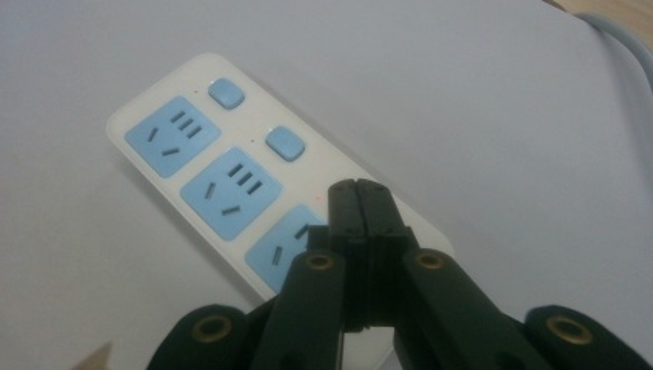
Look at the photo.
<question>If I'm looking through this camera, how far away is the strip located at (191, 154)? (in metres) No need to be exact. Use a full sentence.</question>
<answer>The depth of the strip located at (191, 154) is 0.15 m.</answer>
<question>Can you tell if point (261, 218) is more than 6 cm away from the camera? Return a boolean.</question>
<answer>true</answer>
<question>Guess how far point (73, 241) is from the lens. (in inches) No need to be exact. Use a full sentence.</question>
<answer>Relative to the camera, point (73, 241) sits at a depth of 7 in.</answer>
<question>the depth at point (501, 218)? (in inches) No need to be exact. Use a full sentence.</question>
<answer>In this image, the depth of point (501, 218) is roughly 7 in.</answer>
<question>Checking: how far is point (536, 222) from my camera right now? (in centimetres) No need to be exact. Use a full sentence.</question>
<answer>Measured from the camera, point (536, 222) is 18 cm away.</answer>
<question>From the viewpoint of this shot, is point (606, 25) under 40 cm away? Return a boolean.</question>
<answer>true</answer>
